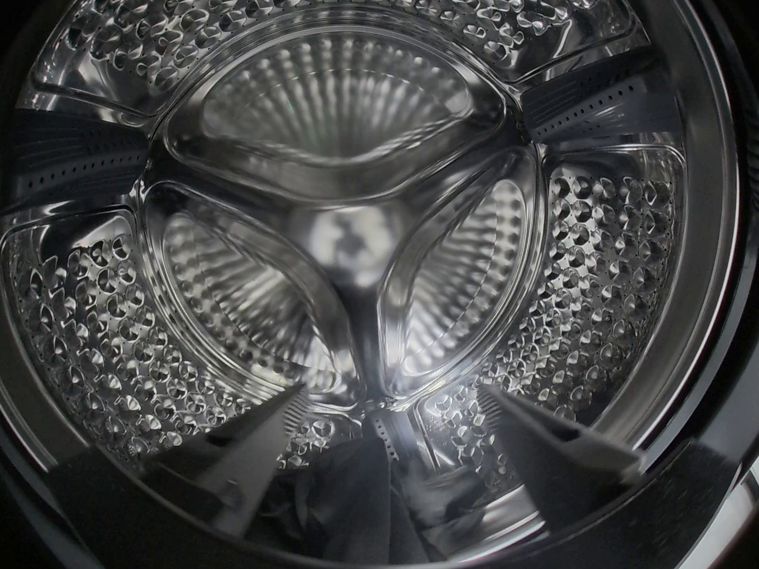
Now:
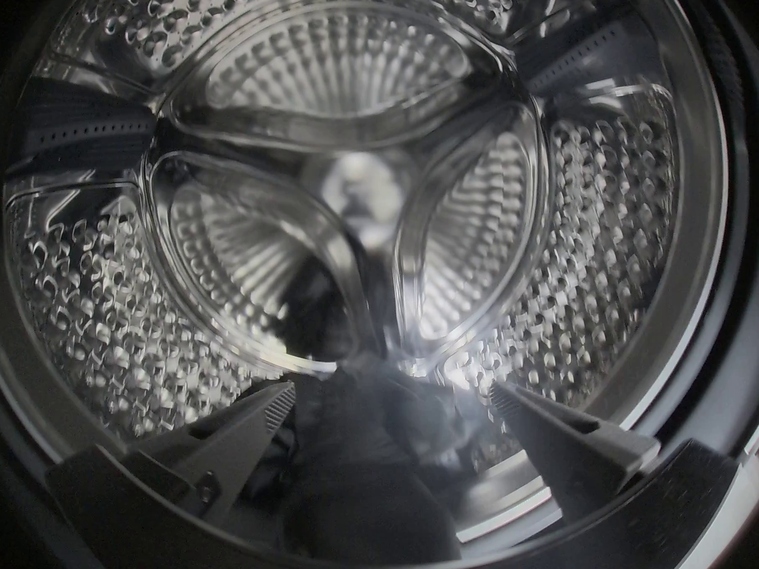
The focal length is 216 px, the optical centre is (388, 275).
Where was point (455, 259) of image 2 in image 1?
[443, 297]
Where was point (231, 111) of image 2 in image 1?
[225, 144]
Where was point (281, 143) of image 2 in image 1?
[273, 188]
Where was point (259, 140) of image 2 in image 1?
[251, 182]
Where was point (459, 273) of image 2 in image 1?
[445, 311]
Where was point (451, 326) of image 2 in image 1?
[435, 364]
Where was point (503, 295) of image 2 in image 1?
[489, 337]
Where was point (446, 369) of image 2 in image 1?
[426, 406]
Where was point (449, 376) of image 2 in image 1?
[429, 413]
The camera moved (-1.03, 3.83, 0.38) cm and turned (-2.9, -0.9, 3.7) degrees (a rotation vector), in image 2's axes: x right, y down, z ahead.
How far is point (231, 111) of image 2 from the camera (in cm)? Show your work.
Match in image 1: (225, 144)
Lens distortion: too large to triangulate
Depth ≈ 15.2 cm
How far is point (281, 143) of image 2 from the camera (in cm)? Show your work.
Match in image 1: (273, 188)
Lens distortion: too large to triangulate
Depth ≈ 16.9 cm
